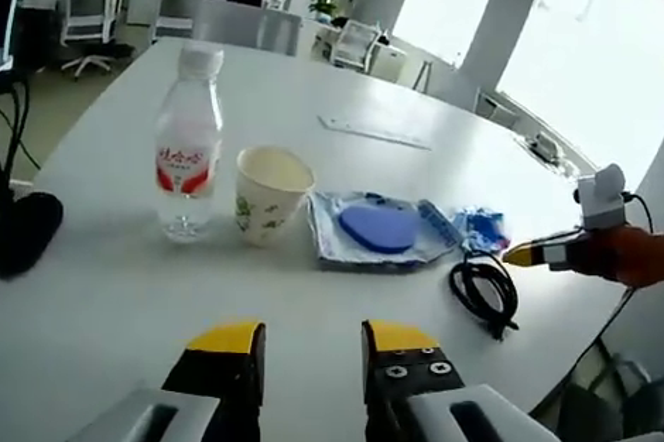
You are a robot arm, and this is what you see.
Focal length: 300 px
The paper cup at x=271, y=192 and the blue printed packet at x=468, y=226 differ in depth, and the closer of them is the paper cup.
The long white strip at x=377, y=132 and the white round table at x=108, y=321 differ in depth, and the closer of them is the white round table.
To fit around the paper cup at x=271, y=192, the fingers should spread 2.5 inches.
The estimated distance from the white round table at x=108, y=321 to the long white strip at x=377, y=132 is 24.0 inches.
